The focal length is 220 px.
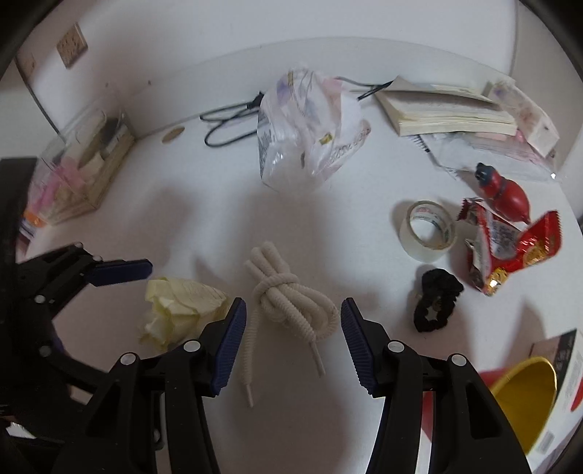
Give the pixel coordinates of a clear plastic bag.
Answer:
(310, 128)

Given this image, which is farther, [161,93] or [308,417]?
[161,93]

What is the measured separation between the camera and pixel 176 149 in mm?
296

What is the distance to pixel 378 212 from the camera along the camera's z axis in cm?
18.2

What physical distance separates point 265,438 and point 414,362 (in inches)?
4.83

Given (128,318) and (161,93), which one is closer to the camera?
(128,318)

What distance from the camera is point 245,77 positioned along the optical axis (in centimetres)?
28.2

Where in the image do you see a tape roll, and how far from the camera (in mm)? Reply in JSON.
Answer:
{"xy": [426, 230], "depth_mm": 166}

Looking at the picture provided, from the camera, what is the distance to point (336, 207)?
0.19 m

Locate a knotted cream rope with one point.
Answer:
(288, 295)

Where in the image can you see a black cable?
(226, 120)

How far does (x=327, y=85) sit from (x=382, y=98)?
150mm

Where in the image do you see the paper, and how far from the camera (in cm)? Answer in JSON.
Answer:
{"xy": [179, 306], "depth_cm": 12.1}

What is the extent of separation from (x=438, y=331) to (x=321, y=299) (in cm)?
9.1

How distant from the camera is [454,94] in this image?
0.600 feet

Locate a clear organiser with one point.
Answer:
[73,164]

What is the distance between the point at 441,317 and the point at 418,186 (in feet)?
0.41

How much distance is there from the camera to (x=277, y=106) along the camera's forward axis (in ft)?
0.64

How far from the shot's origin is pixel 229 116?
0.31 m

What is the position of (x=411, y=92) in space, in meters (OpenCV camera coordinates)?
(0.163, -0.210, 0.219)

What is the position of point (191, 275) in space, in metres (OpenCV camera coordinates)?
(-0.088, 0.025, 0.185)

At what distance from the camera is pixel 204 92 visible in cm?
29.9

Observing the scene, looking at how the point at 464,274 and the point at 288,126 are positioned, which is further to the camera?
the point at 288,126
